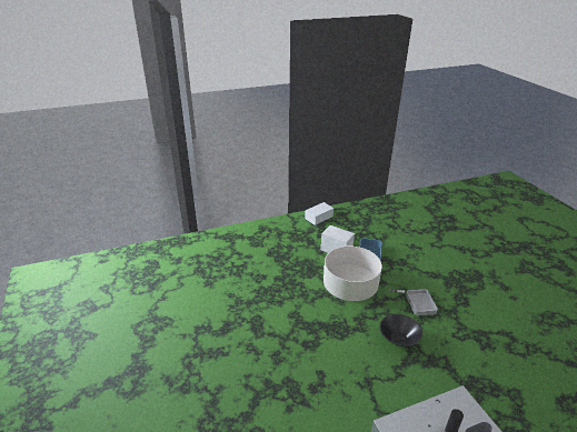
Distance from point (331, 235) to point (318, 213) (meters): 0.148
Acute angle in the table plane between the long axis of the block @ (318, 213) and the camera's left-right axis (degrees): 39
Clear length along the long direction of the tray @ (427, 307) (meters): 0.064
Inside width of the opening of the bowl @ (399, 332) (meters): 0.081
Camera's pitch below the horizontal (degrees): 33
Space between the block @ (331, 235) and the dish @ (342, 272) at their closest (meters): 0.022
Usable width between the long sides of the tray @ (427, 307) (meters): 0.045
